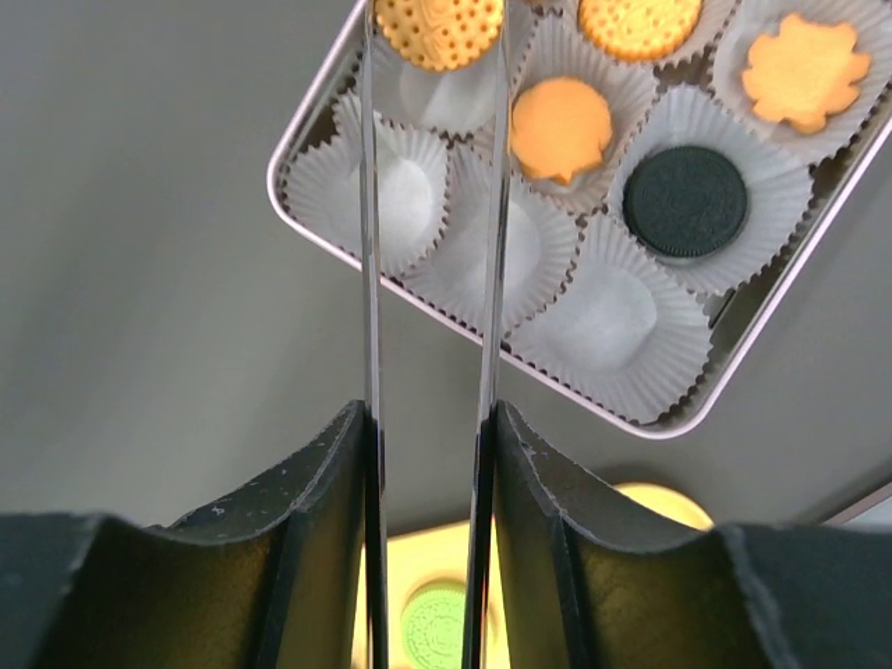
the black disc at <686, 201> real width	5.0 centimeters.
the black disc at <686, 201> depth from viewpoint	22.0 centimeters.
